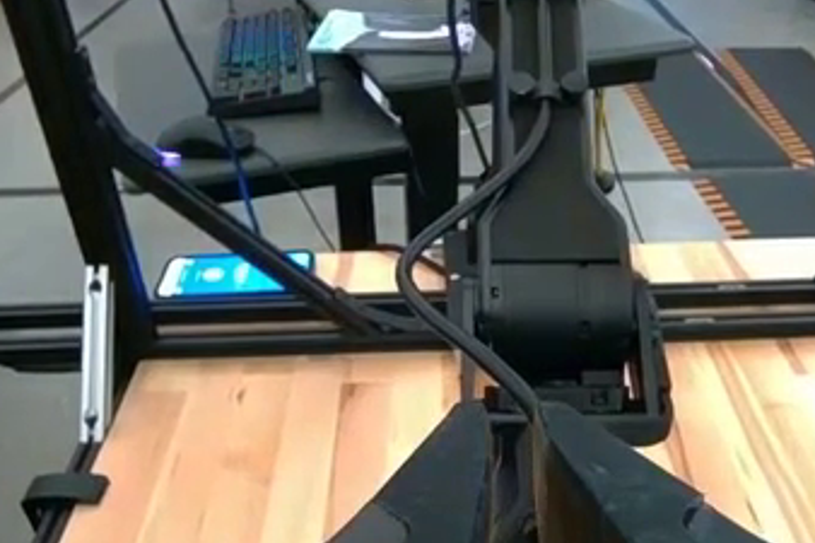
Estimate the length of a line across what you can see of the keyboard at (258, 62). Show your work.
True size ~ 13.7 cm
Opposite edges: (215, 68), (308, 57)
Size in the image = sqrt((308 - 215)**2 + (68 - 57)**2) = 94 px
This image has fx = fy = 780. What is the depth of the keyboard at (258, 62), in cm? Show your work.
Depth = focal length * true size / size in the image = 780 * 13.7 / 94 = 113.7 cm
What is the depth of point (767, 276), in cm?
84.6
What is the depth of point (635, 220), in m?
2.621
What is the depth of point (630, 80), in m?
1.091
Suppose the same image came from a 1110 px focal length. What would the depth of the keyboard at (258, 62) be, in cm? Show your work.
Depth = focal length * true size / size in the image = 1110 * 13.7 / 94 = 161.8 cm
